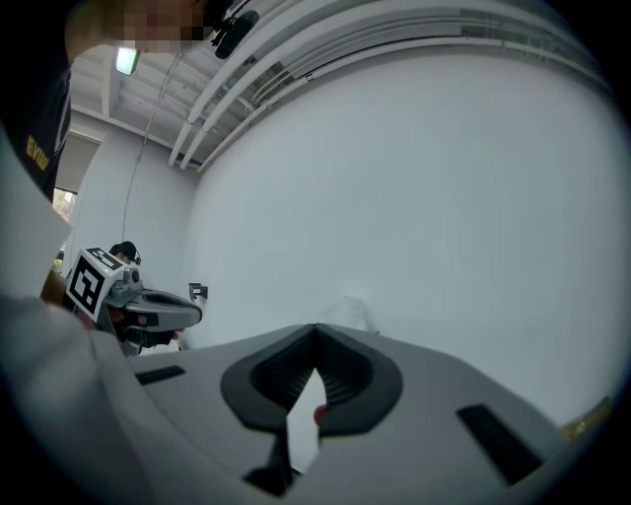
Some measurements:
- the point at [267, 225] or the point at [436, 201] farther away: the point at [267, 225]
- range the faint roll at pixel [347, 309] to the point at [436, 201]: 380 mm
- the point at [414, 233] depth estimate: 337 mm
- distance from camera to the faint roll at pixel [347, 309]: 402 mm
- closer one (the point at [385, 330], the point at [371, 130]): the point at [385, 330]
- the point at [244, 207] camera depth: 795 mm
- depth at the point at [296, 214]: 563 mm
